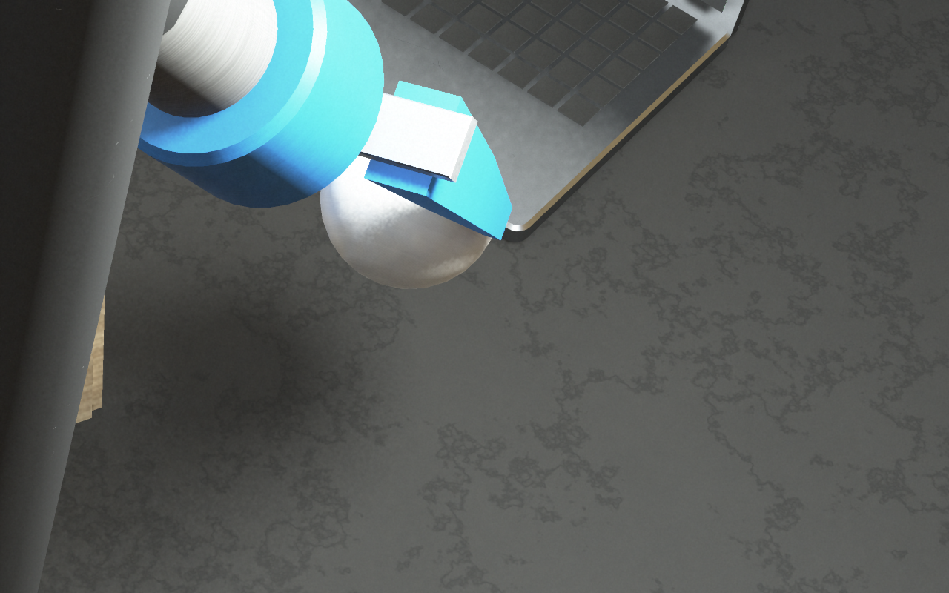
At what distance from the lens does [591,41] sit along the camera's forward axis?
1.112 meters

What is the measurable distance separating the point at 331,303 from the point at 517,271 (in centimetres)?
9.4

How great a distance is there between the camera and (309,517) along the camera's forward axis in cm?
90.8

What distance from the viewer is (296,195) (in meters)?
0.652

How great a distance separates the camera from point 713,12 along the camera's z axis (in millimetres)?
1133

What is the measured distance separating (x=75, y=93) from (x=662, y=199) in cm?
65.3

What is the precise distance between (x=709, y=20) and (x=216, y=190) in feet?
1.783

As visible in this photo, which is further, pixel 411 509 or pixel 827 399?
pixel 827 399

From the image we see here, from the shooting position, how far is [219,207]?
1.014m

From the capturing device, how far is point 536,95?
1.078 m

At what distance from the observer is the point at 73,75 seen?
43.0 centimetres

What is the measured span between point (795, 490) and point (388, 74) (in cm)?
29.9

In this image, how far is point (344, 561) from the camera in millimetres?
896

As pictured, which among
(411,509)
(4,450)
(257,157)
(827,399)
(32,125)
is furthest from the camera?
(827,399)

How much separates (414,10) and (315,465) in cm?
29.1

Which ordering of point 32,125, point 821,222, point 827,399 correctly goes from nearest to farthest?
point 32,125, point 827,399, point 821,222

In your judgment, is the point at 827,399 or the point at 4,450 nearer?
the point at 4,450

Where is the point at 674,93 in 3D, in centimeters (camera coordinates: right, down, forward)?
(10.4, -10.6, 110.4)

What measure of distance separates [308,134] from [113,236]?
0.151m

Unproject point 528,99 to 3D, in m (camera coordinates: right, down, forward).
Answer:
(0.027, -0.100, 1.076)

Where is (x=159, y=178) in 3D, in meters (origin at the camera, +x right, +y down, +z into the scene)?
(-0.152, -0.057, 1.020)

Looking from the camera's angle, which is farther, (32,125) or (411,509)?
(411,509)

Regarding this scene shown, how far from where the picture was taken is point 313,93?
614mm
